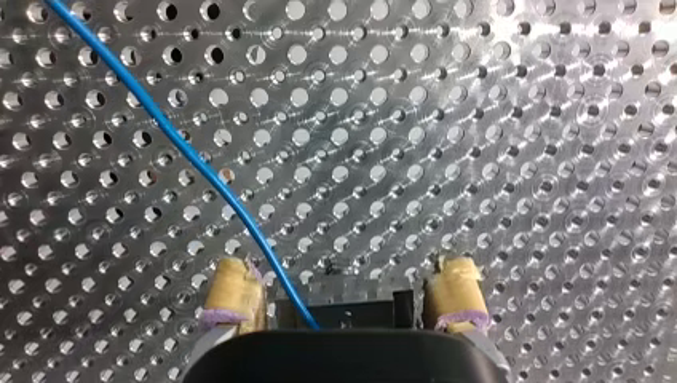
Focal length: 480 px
Quick one: depth of the spot at pixel (422, 155), in m? Answer in JSON.
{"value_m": 0.251}
How much is the distance from the spot at pixel (422, 155) to the spot at pixel (66, 155), in m? Answer in JSON.
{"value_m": 0.182}
Camera-wise, the spot at pixel (66, 155) or the spot at pixel (588, 363), which is closer? Answer in JSON.
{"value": "spot at pixel (66, 155)"}
depth of the spot at pixel (75, 355)
Give it in m. Answer in JSON.
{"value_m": 0.281}
Camera-to-spot at pixel (412, 99) range, in m? Answer in JSON.
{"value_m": 0.242}
At what distance from the camera does the spot at pixel (275, 176) appear, in m? Answer in JSON.
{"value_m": 0.252}
